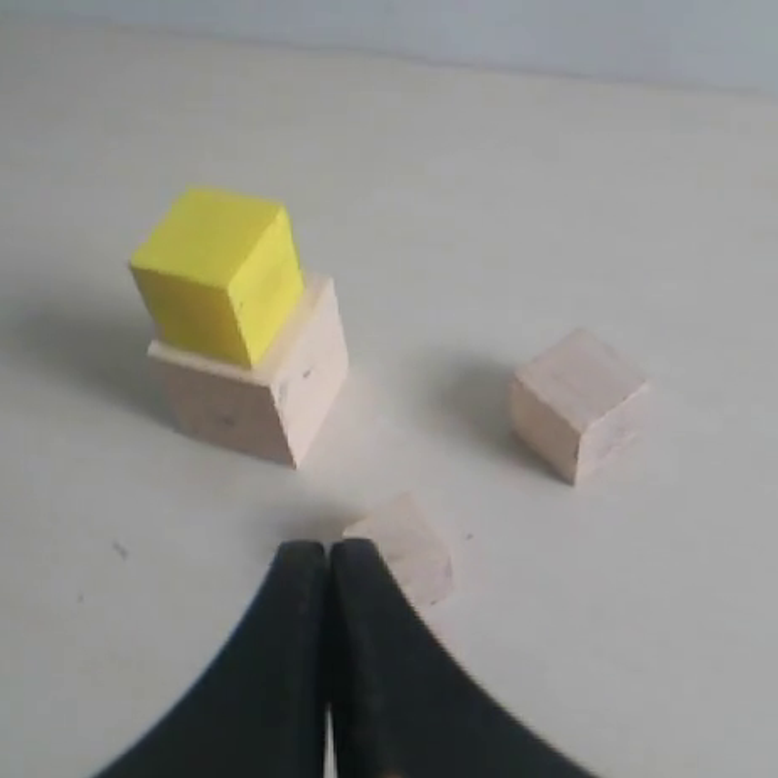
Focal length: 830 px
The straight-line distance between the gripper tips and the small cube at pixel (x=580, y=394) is 33cm.
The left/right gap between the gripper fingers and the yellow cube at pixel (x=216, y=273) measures 5cm left.
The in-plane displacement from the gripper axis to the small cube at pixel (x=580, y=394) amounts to 14cm right and 9cm down.
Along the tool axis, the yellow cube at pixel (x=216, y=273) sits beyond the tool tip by 29cm.
